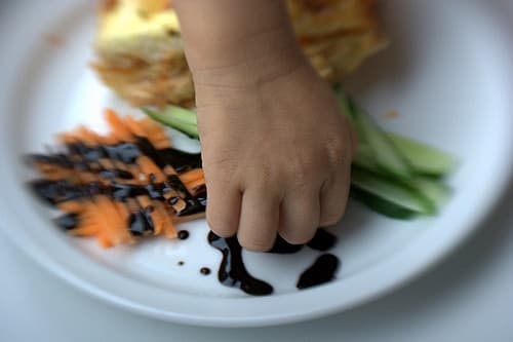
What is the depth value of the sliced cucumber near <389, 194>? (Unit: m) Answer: about 0.410 meters
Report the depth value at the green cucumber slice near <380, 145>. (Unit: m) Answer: about 0.428 meters
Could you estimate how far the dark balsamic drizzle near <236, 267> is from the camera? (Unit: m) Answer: about 0.394 meters
